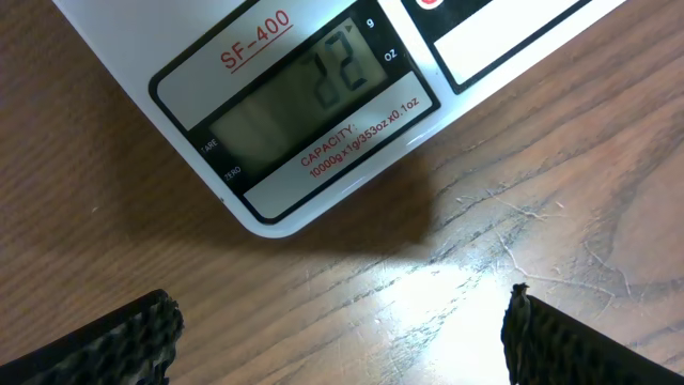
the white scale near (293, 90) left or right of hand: left
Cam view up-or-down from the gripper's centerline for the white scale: up
